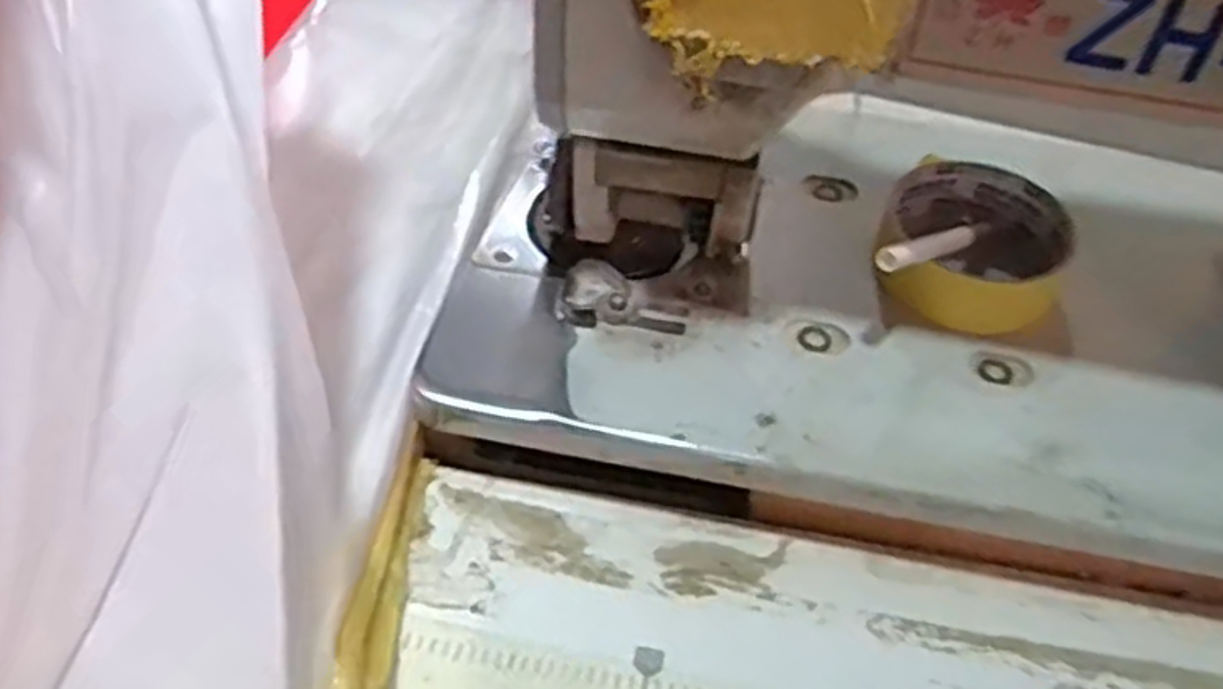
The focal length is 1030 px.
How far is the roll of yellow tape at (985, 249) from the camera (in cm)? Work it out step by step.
Edges: (874, 247), (1074, 247)
Physical size: about 8.8 cm
Size in the image = 1074 - 874 = 200 px
Distance from the camera = focal length * physical size / size in the image = 1030 * 8.8 / 200 = 45.3 cm
